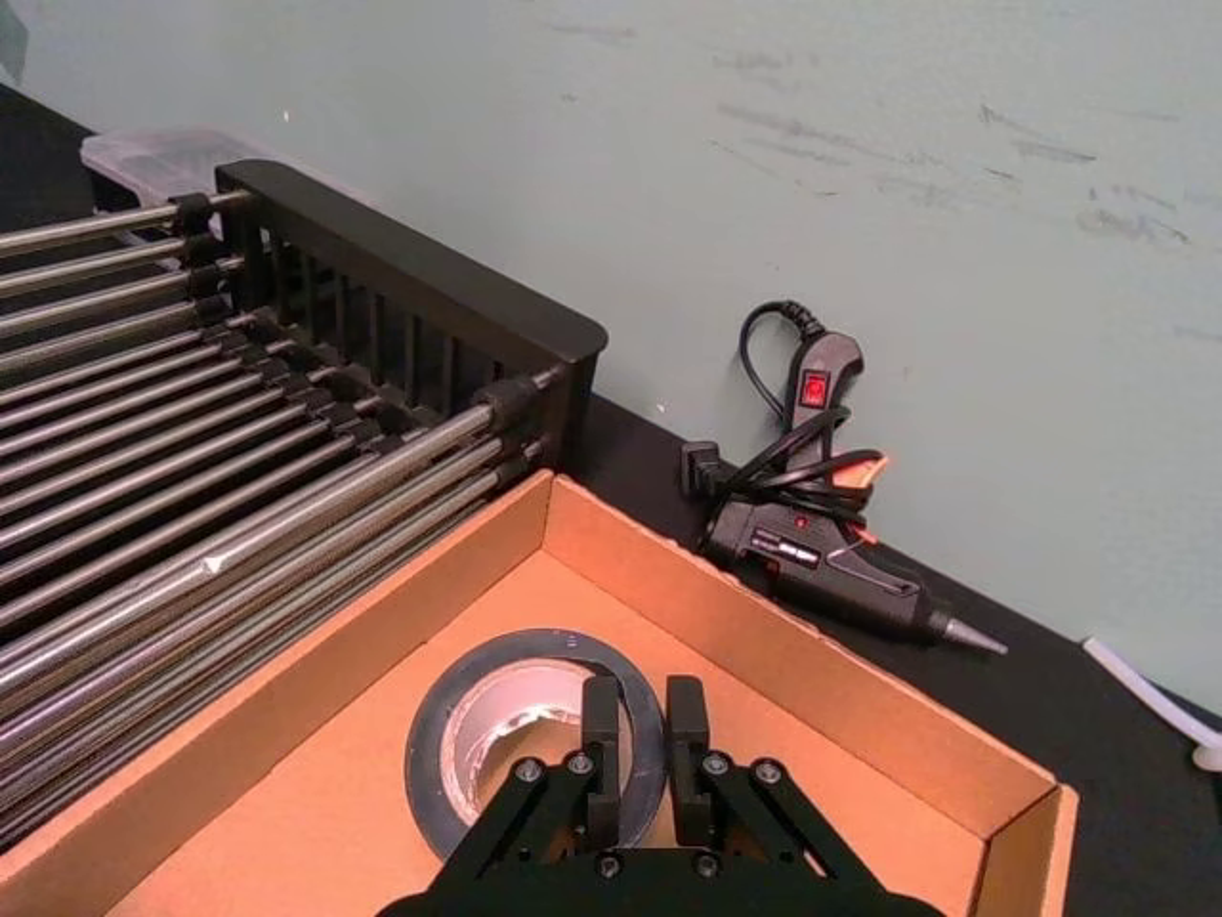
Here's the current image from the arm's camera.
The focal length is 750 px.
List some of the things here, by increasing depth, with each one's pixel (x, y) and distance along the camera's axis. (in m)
1. cardboard box: [285, 793]; 0.216 m
2. black rotary tool: [789, 522]; 0.304 m
3. metal rod rack: [233, 413]; 0.327 m
4. clear plastic container: [157, 167]; 0.426 m

